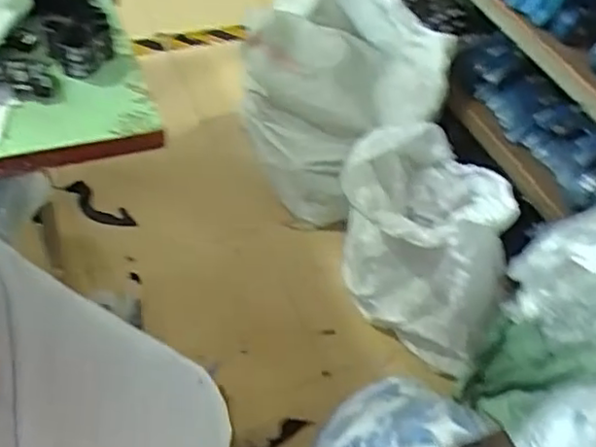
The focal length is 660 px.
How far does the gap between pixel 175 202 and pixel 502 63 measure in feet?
3.227

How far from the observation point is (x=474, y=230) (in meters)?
1.311

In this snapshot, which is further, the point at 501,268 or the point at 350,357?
the point at 350,357

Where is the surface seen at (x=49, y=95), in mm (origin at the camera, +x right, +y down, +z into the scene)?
(-397, -204, 1027)

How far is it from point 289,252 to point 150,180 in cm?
47.2

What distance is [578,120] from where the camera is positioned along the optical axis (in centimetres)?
161.3

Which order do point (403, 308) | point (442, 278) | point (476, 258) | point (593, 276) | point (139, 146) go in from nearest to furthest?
1. point (139, 146)
2. point (593, 276)
3. point (476, 258)
4. point (442, 278)
5. point (403, 308)

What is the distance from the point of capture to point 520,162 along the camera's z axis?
65.60 inches

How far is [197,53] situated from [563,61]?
1.178 metres

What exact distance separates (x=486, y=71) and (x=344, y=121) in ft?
1.328

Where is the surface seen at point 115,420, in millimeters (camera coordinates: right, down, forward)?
(-69, 75, 245)

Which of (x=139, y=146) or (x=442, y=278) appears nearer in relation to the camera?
(x=139, y=146)

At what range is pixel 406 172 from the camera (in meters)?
1.692

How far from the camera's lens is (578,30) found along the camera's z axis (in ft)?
4.999

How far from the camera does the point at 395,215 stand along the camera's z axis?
61.26 inches

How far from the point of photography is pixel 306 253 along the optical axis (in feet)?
6.160

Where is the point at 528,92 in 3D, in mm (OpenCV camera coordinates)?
(597, -339, 1736)

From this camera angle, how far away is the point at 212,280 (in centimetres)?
177.9

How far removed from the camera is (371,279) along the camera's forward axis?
68.61 inches

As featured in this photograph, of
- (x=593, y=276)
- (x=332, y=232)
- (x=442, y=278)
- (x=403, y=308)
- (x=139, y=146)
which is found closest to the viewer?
(x=139, y=146)

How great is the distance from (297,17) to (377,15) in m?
0.215

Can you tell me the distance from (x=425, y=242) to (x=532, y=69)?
588mm

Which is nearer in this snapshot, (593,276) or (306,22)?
(593,276)
